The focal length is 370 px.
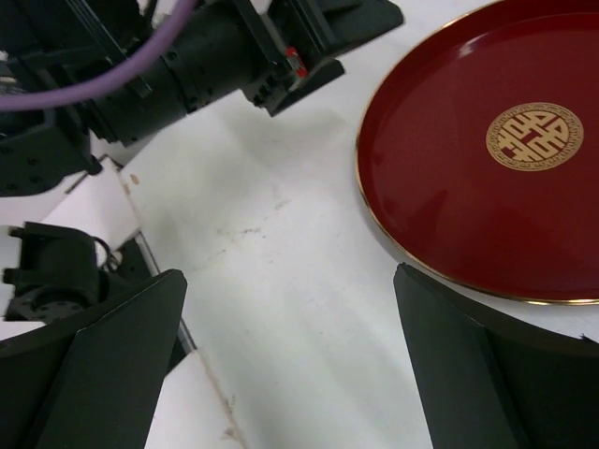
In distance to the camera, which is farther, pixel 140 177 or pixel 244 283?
pixel 140 177

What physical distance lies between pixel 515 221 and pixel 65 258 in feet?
1.26

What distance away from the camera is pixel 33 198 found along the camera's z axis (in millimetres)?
590

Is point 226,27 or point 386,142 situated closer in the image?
point 226,27

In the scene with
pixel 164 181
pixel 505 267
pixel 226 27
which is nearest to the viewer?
pixel 226 27

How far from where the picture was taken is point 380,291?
0.32 meters

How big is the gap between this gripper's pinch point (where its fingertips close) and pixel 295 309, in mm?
205

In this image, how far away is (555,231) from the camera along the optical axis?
27.4 cm

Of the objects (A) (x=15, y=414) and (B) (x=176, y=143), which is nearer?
(A) (x=15, y=414)

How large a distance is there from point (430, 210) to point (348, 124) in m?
0.15

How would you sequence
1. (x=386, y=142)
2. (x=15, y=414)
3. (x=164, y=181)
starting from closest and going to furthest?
(x=15, y=414) < (x=386, y=142) < (x=164, y=181)

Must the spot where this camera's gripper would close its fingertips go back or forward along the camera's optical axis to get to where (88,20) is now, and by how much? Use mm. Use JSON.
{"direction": "forward", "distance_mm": 33}

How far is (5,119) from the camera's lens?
0.652ft

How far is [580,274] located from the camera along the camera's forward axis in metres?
0.26

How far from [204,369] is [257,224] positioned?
15.7cm

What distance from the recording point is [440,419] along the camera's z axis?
102mm

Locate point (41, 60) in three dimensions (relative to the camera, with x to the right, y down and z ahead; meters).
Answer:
(-0.137, -0.088, 0.192)

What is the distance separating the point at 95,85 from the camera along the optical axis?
18.7 cm

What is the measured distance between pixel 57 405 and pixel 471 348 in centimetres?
8.8

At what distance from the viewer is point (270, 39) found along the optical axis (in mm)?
233

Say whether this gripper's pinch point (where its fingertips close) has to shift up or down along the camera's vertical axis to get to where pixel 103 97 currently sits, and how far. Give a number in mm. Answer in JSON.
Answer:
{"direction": "up", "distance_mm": 96}

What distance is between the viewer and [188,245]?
0.44 metres

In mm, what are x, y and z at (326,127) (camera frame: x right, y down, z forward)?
(29, -116, 424)

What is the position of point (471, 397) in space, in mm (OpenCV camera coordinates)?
(39, 38, 83)

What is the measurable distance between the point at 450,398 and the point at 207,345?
0.32 m

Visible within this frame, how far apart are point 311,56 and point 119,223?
0.41 m

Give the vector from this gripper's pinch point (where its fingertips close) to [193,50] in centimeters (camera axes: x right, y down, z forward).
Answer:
(-6.2, -13.0, 7.8)
